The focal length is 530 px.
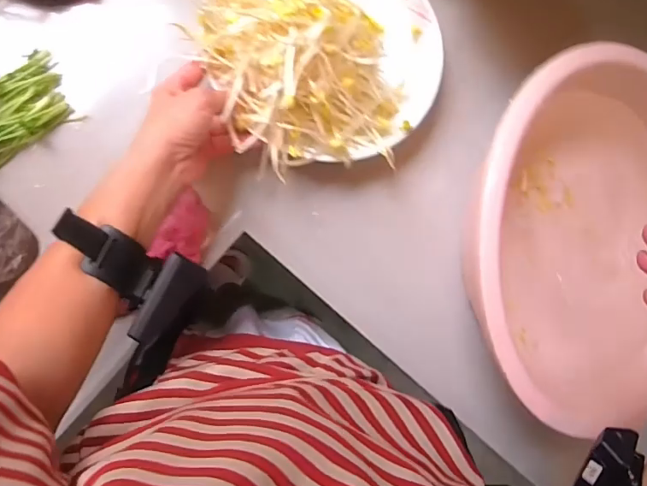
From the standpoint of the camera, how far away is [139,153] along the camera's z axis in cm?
34.1

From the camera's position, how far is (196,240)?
1.486 feet

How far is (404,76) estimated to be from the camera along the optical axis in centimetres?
46.2

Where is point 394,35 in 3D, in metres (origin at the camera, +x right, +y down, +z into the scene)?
(0.073, -0.192, 0.468)

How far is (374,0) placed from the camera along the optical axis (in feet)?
1.532

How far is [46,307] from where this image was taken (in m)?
0.282

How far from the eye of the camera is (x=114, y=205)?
1.079 ft

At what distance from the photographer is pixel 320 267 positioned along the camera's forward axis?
0.476m

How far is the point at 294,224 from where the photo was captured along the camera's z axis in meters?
0.473

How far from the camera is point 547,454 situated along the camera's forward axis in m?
0.535

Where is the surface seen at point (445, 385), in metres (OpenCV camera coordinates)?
(0.125, 0.141, 0.504)
